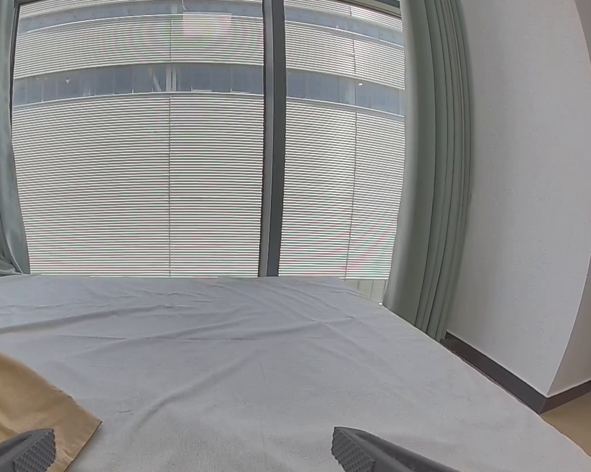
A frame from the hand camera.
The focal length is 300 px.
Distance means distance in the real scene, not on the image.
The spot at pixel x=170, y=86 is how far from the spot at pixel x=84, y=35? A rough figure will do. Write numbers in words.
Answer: fifty-six centimetres
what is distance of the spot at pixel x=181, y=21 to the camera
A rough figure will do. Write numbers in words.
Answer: one hundred thirty-six centimetres
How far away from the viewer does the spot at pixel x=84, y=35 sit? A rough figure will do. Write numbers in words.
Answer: one hundred seventeen centimetres
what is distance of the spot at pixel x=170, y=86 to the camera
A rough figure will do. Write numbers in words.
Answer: one hundred thirty-seven centimetres
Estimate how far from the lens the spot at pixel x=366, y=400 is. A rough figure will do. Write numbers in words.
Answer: fifty-eight centimetres
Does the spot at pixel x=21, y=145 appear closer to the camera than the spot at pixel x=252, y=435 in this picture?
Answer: no
